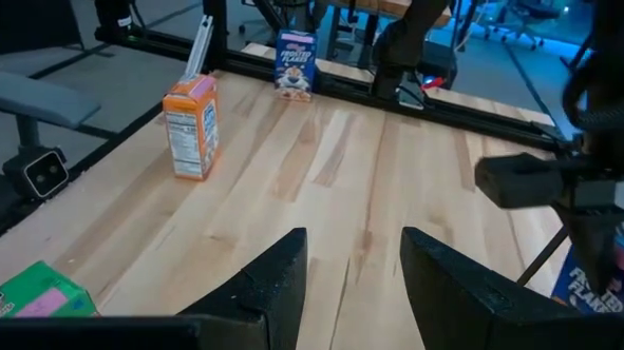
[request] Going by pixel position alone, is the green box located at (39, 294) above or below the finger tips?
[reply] Below.
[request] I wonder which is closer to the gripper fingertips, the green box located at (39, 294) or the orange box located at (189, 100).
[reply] The green box.
